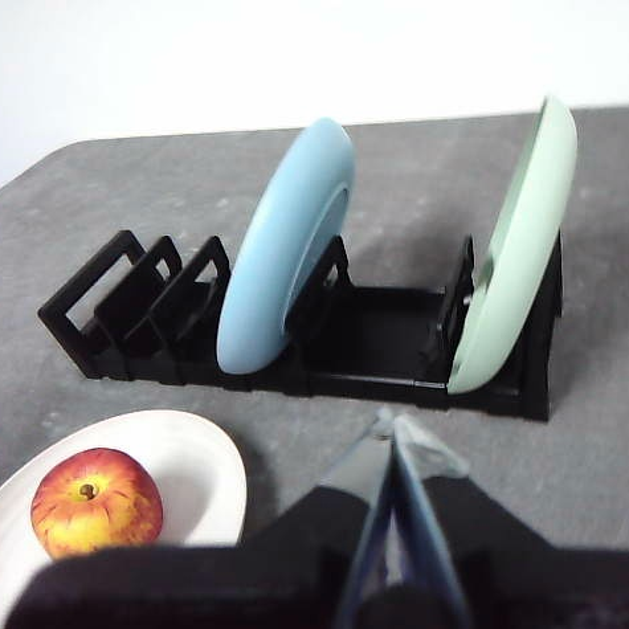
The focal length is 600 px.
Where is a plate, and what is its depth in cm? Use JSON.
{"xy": [299, 212], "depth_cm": 35.6}
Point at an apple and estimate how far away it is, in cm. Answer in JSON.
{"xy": [97, 502], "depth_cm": 34.8}
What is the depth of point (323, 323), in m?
0.488
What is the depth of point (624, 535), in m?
0.336
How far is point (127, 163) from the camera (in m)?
0.888
